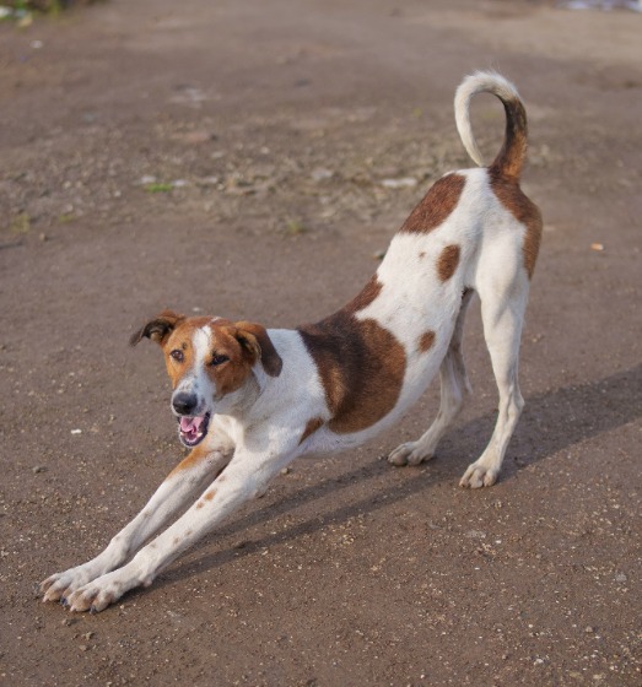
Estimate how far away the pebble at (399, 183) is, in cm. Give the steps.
Endpoints: (381, 184), (417, 181)
Actual size: about 32.7 cm
Size in the image = sqrt((417 - 381)^2 + (184 - 181)^2) = 36 px
Focal length: about 1090 px
Distance = focal length * actual size / size in the image = 1090 * 32.7 / 36 = 990.1 cm
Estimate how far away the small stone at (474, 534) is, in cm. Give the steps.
Endpoints: (465, 533), (486, 535)
Actual size: about 10.0 cm
Size in the image = sqrt((486 - 465)^2 + (535 - 533)^2) = 21 px
Distance = focal length * actual size / size in the image = 1090 * 10.0 / 21 = 519.0 cm
